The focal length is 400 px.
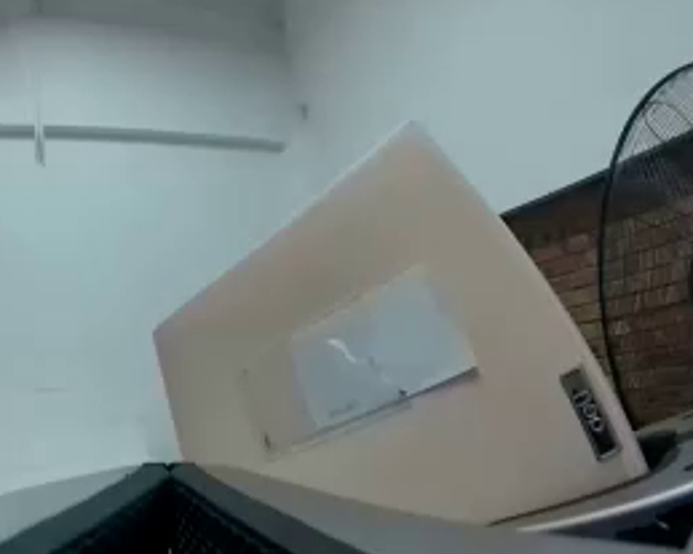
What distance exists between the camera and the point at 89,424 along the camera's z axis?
4.078 feet

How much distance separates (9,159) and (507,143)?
6.529ft

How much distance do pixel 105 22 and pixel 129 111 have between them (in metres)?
0.590

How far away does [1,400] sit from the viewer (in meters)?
1.036

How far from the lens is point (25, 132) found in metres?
1.262

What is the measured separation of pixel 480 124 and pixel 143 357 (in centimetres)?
162.9

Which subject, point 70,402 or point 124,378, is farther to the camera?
point 124,378

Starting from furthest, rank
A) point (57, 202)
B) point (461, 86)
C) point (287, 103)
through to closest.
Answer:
point (287, 103), point (461, 86), point (57, 202)

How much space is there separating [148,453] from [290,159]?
164.9cm

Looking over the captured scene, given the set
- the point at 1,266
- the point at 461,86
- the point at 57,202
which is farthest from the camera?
the point at 461,86

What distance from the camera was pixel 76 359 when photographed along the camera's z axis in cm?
125.8

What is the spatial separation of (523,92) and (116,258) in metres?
1.708

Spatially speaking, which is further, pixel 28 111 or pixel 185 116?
pixel 185 116

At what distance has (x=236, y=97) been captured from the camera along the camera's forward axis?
201.5cm

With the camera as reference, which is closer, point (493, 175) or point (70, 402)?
point (70, 402)

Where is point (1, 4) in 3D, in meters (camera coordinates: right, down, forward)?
(-1.536, -1.414, 1.237)

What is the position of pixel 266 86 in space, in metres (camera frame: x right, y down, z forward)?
(-0.393, -1.085, 2.175)

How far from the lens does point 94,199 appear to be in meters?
1.441

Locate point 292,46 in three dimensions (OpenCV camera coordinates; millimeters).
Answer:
(-241, -1423, 2348)

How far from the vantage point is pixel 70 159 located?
1.402m

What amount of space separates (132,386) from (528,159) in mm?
1710

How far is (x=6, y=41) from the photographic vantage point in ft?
4.052

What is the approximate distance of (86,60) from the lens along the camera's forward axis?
1.491 m
